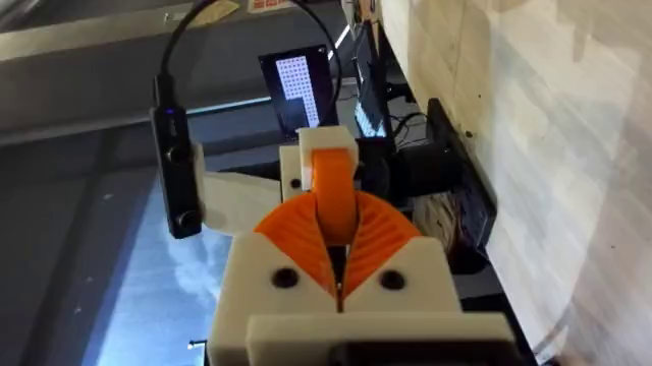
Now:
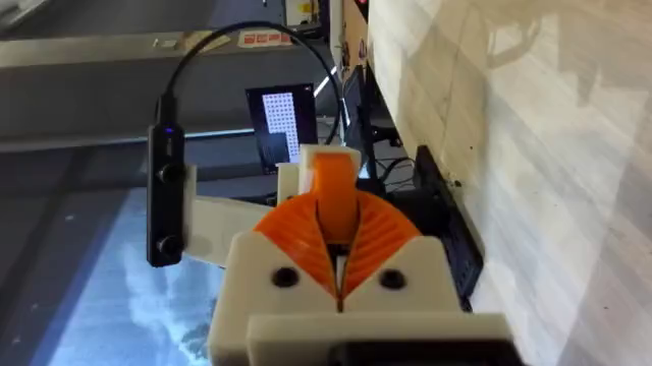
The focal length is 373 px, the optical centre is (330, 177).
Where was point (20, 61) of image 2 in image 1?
[41, 49]
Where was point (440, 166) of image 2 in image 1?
[451, 117]
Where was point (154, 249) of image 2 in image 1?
[174, 224]
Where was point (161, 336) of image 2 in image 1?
[206, 299]
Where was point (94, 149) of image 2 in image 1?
[121, 130]
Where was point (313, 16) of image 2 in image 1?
out of view
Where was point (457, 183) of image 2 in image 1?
[468, 134]
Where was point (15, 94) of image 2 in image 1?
[41, 82]
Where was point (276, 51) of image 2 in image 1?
[285, 14]
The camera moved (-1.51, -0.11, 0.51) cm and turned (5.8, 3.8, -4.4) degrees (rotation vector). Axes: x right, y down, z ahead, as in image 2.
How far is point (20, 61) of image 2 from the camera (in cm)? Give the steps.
In image 1: (41, 49)
Lens distortion: small
With the camera's turn undone = (41, 49) rotated by (-5.8, -3.8, 4.4) degrees = (20, 61)
Parallax in x = 20 − 20 = 0 px, too small to triangulate
Depth by eye ≈ 314.6 cm
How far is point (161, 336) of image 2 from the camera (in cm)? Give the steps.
In image 1: (206, 299)
Lens distortion: small
With the camera's turn undone = (206, 299) rotated by (-5.8, -3.8, 4.4) degrees = (161, 335)
Parallax in y = 335 − 336 = -1 px, too small to triangulate
Depth by eye ≈ 221.7 cm
